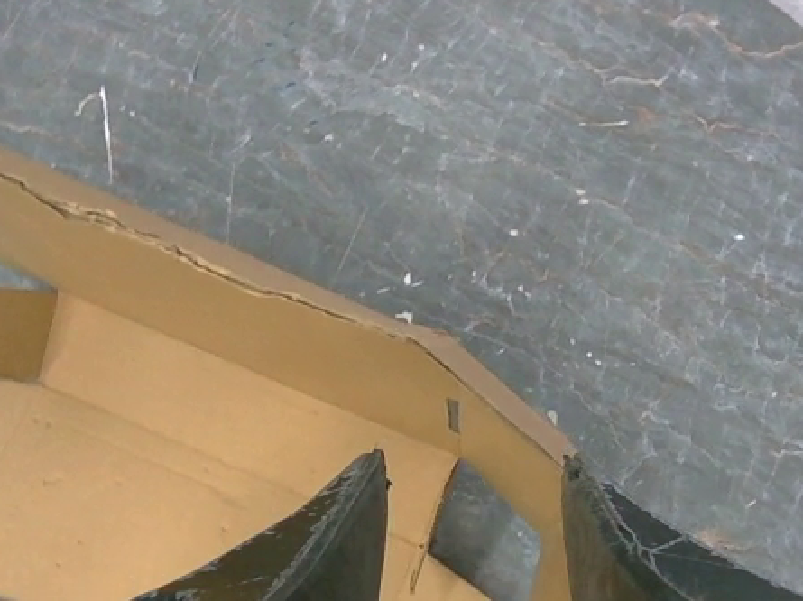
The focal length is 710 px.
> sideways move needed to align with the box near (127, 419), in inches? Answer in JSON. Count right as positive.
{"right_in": -8.3}
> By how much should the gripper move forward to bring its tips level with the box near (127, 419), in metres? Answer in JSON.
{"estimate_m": 0.172}
